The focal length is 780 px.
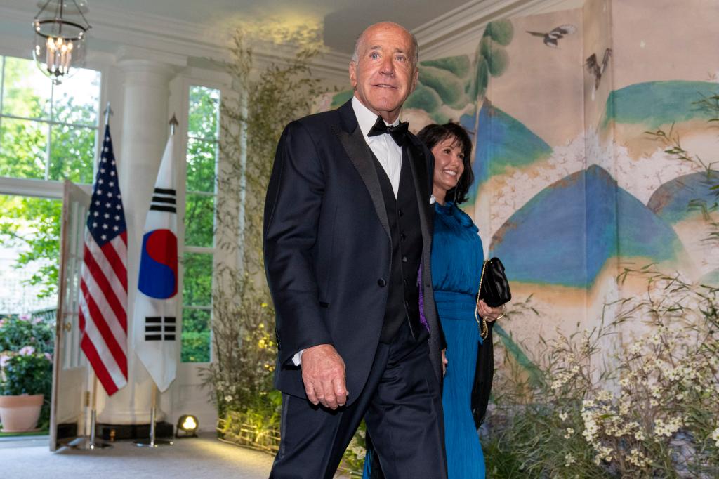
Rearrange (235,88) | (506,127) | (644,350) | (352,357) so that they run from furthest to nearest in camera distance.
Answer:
(235,88)
(506,127)
(644,350)
(352,357)

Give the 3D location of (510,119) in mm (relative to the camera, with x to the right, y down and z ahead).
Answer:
(947, -750, 4914)

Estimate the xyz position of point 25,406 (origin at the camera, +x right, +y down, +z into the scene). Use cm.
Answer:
(-315, 157, 740)

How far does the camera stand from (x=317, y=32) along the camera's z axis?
673 centimetres

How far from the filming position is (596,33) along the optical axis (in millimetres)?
4555

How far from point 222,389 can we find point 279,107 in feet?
8.13

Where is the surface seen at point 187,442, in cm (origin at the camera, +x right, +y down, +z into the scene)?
(-133, 157, 605)

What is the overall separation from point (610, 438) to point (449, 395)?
1233mm

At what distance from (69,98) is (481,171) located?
3643mm

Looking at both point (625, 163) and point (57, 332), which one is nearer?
point (625, 163)

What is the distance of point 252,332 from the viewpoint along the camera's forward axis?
6273mm

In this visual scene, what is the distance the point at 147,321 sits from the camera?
593cm

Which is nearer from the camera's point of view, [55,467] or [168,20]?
[55,467]

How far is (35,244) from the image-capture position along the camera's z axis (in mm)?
11180

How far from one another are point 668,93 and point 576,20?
1014 millimetres

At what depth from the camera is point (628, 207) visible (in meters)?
4.13

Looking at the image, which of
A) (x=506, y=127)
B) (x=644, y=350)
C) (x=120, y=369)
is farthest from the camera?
(x=120, y=369)

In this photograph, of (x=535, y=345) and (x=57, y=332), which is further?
(x=57, y=332)

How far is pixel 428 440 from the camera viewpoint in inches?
66.4

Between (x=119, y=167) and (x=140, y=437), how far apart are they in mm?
2190

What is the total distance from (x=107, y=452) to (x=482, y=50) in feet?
12.4

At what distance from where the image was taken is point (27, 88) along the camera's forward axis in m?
6.38

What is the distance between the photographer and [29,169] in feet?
20.7
